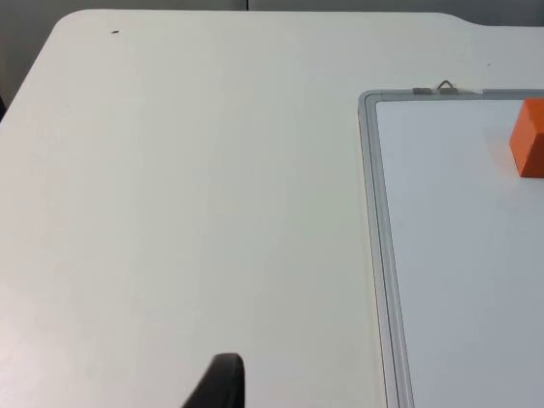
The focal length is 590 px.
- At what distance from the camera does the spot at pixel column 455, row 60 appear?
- 679 mm.
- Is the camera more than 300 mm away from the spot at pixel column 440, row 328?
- Yes.
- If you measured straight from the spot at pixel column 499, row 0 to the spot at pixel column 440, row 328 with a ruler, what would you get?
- 518 mm.
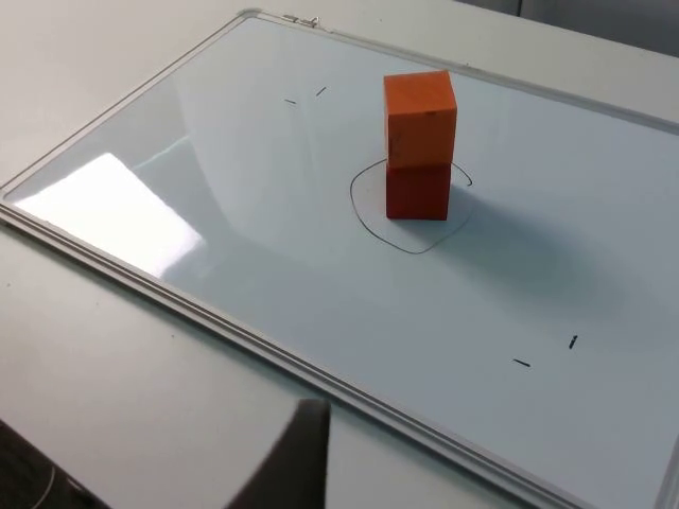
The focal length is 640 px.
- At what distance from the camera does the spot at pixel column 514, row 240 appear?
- 511 mm.
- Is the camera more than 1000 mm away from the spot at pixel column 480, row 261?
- No.
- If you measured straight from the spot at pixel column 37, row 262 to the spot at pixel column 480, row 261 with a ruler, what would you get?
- 357 mm.
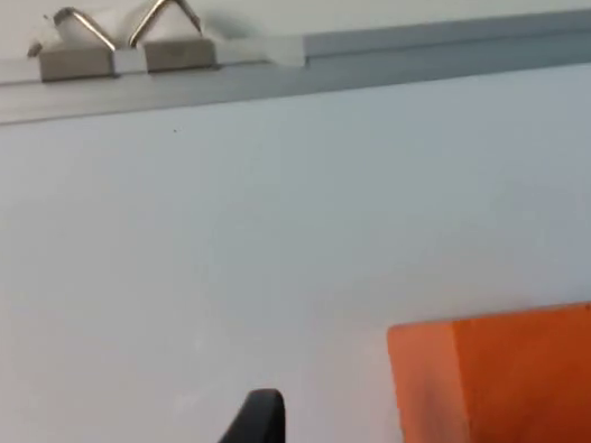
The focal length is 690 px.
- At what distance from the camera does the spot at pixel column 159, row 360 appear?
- 182 mm.
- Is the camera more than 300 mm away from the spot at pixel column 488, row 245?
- No.
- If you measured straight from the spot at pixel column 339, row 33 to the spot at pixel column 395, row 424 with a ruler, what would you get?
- 115 mm.
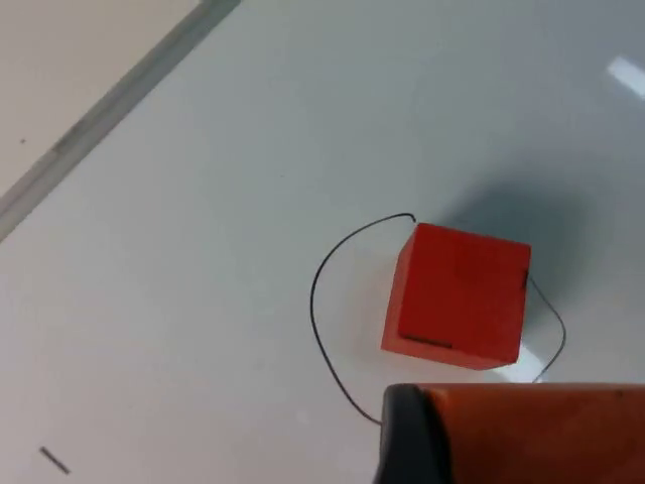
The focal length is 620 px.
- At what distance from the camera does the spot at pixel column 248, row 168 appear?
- 320 mm.
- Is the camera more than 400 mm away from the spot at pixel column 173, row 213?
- No.
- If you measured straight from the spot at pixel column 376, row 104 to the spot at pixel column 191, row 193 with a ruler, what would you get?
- 108 mm.
